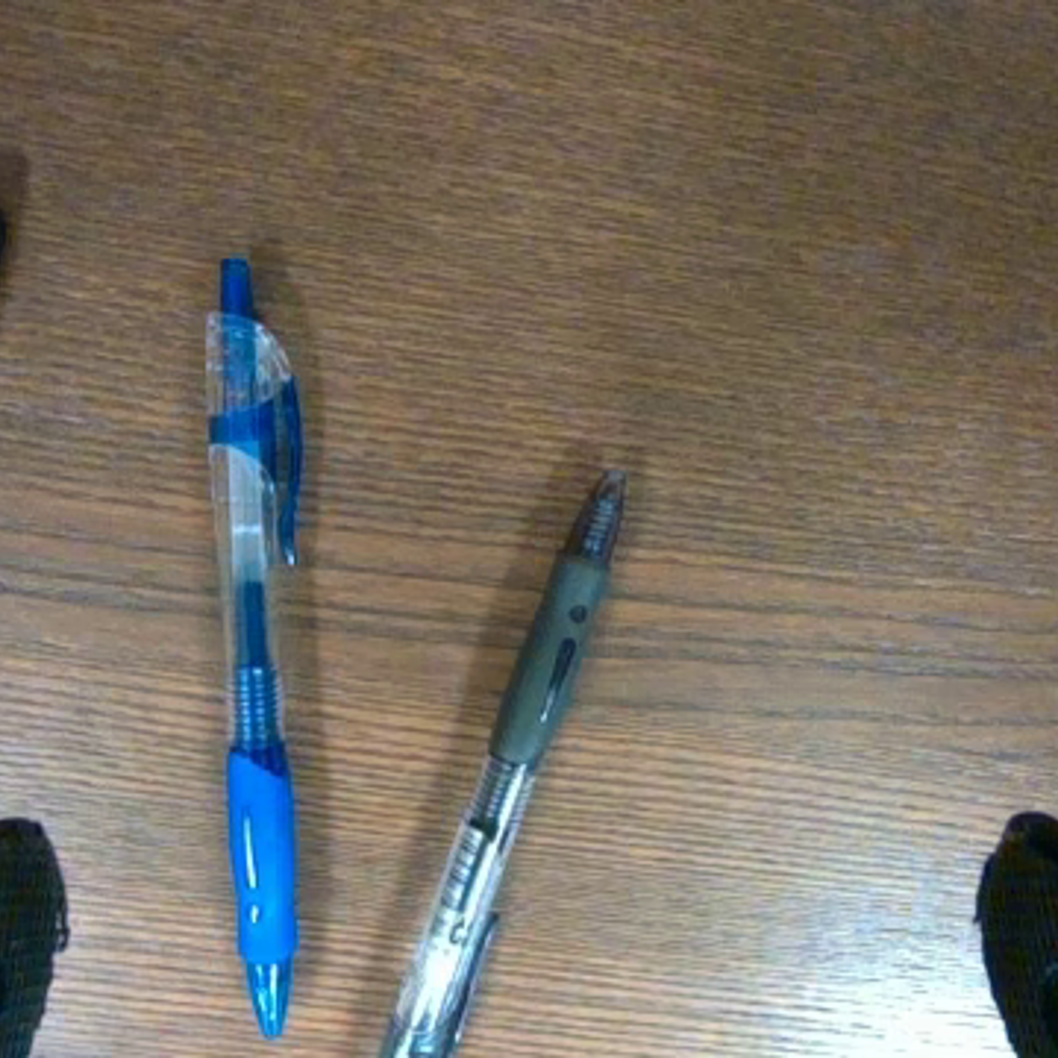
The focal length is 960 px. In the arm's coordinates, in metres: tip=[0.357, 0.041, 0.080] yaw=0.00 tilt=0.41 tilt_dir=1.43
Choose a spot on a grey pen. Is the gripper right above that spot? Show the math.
Grey pen: pixel (454, 950)
Where the gripper would land: (506, 690)
Error right in the picture: about -0.010 m
Error up in the picture: about -0.049 m
Picture right, in the arm's axes = (cos(yaw), sin(yaw)) = (cos(0.00), sin(0.00)) = (1.000, 0.000)
Picture up, in the arm's axes = (-sin(yaw), cos(yaw)) = (0.000, 1.000)
Move = error right * picture right + error up * picture up = -0.010 * (1.000, 0.000) + (-0.049) * (0.000, 1.000) = (-0.010, -0.049) m
Target = tip + move = (0.357, 0.041) + (-0.010, -0.049) = (0.347, -0.008) m
Distance to move = sqrt((-0.010)^2 + (-0.049)^2) = 0.050 m
Lined up (within 0.02 m)? 0.050 >= 0.02, so no
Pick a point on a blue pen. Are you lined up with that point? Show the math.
Blue pen: pixel (257, 451)
Where the gripper would land: (506, 690)
Error right in the picture: about -0.045 m
Error up in the picture: about 0.044 m
Picture right, in the arm's axes = (cos(yaw), sin(yaw)) = (cos(0.00), sin(0.00)) = (1.000, 0.000)
Picture up, in the arm's axes = (-sin(yaw), cos(yaw)) = (0.000, 1.000)
Move = error right * picture right + error up * picture up = -0.045 * (1.000, 0.000) + 0.044 * (0.000, 1.000) = (-0.045, 0.044) m
Target = tip + move = (0.357, 0.041) + (-0.045, 0.044) = (0.312, 0.085) m
Distance to move = sqrt((-0.045)^2 + 0.044^2) = 0.063 m
Lined up (within 0.02 m)? 0.063 >= 0.02, so no
